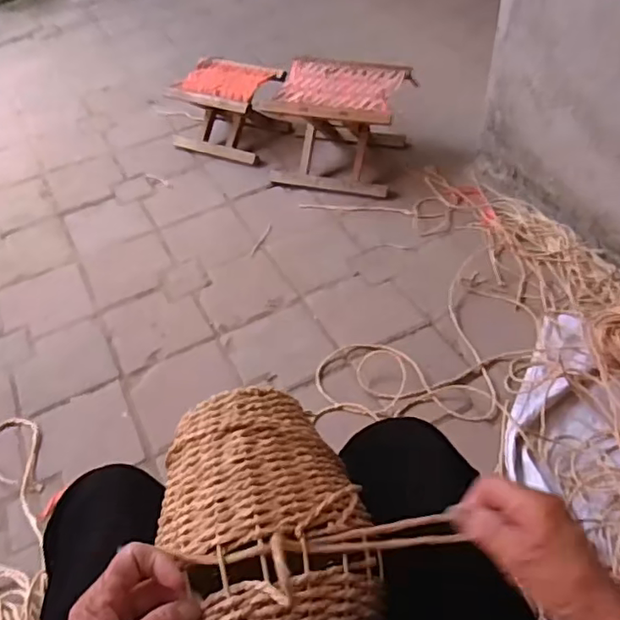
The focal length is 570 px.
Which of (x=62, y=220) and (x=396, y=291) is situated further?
(x=62, y=220)

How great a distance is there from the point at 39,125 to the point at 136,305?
1010 millimetres

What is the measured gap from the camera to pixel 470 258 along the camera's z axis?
1.341 m

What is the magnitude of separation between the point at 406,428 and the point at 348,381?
558mm

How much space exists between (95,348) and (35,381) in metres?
0.133

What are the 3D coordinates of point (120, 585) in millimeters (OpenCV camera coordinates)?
(-124, 180, 373)

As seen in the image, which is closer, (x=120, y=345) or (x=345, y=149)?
(x=120, y=345)

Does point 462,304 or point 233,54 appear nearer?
point 462,304

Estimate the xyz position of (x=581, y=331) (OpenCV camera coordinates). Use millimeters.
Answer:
(546, 43, 1159)

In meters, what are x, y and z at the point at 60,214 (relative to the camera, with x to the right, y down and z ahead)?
(-0.680, -0.261, 1.566)

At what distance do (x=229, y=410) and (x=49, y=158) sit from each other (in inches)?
61.02

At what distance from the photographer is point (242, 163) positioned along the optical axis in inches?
65.39

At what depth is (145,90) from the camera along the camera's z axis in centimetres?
222.7

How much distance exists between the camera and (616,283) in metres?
1.262

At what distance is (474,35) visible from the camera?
77.62 inches

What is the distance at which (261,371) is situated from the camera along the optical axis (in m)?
1.145

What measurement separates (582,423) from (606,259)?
443 millimetres

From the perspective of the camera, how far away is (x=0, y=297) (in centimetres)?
133.2

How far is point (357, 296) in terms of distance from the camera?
129.2 cm

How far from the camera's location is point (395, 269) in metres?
1.350

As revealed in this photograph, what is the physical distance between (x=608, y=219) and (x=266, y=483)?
1.175m

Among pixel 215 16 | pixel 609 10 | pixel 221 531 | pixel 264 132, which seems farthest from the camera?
pixel 215 16

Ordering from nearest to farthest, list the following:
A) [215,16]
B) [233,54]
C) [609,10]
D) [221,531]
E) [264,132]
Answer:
1. [221,531]
2. [609,10]
3. [264,132]
4. [233,54]
5. [215,16]
